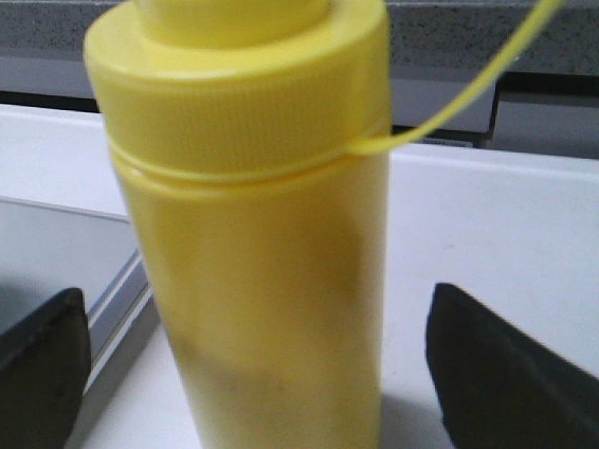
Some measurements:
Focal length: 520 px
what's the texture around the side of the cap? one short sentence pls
The side of the cap has fine vertical ridges.
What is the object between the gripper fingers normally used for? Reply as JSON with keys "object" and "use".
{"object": "squeeze bottle", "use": "holding and dispensing a liquid or sauce"}
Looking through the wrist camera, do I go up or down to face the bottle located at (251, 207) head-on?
Should be up.
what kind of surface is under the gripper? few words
a plain, pale, smooth surface
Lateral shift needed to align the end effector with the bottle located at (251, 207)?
For the bottle located at (251, 207): 0.4 cm to the left.
